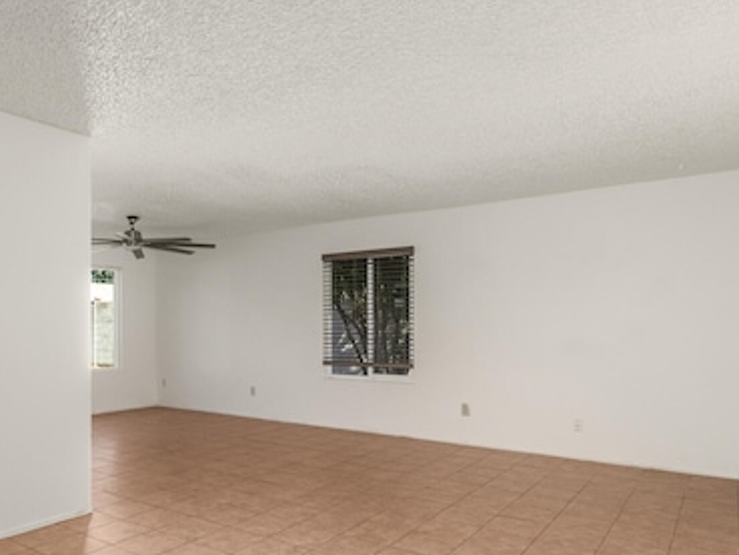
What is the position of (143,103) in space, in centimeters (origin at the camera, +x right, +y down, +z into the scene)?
(-125, -95, 315)

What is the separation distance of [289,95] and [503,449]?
4155 mm

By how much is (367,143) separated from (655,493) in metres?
3.26

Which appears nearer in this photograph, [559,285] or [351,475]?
[351,475]

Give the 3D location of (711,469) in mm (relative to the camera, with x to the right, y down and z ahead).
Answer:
(2704, 1571, 5109)

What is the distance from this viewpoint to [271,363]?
745cm

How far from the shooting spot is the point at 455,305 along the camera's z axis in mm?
6295

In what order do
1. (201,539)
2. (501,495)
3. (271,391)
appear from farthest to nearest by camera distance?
1. (271,391)
2. (501,495)
3. (201,539)

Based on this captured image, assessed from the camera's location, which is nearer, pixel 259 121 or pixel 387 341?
pixel 259 121

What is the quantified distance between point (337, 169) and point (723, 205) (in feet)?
10.1

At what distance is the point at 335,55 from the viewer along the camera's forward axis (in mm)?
2717

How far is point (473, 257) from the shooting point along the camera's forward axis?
6237 millimetres

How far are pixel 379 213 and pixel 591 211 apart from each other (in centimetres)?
208

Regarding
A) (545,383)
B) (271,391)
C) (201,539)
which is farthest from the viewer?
(271,391)

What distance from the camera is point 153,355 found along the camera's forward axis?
8376 millimetres

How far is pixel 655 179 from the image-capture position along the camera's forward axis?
5427mm

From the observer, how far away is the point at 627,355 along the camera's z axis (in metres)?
5.46

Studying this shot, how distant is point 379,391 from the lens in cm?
665

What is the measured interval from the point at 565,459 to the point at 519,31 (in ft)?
13.5

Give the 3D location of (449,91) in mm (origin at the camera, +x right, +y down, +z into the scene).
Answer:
(386, -949, 3223)

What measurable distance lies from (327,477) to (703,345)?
127 inches

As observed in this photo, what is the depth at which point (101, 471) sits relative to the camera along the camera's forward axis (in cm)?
451

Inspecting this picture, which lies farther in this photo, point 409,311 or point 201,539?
point 409,311
